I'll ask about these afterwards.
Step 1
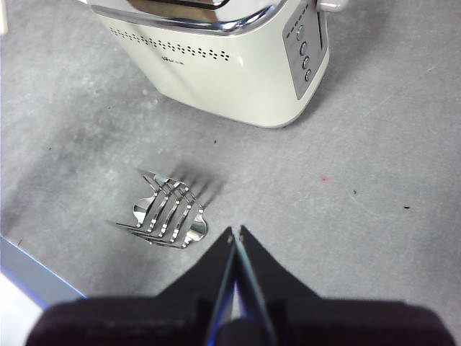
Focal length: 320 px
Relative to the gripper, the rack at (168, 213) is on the left.
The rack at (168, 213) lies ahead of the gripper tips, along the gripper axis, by 10.7 inches.
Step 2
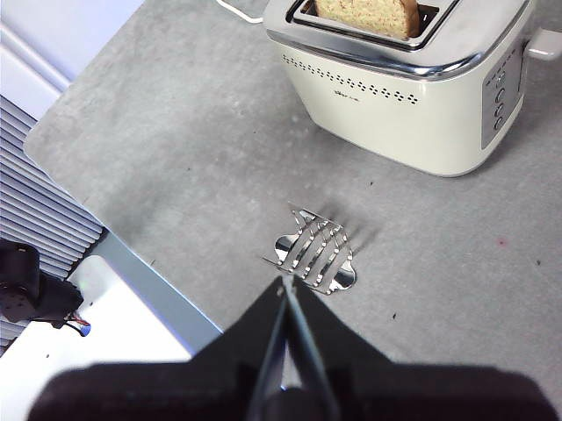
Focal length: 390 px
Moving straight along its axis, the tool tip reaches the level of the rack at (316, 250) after 12.7 inches.
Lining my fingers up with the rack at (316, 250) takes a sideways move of 1.4 inches right.
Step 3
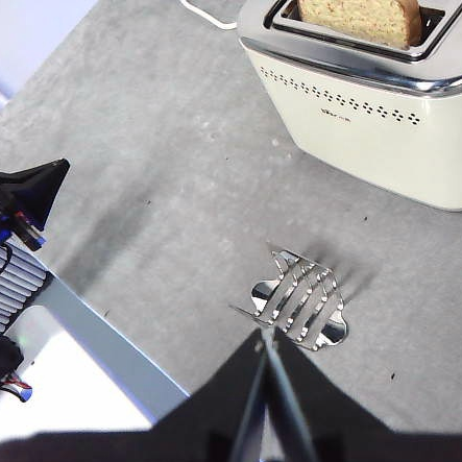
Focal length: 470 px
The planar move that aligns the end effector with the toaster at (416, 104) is 4.1 inches right and 1.8 inches up.
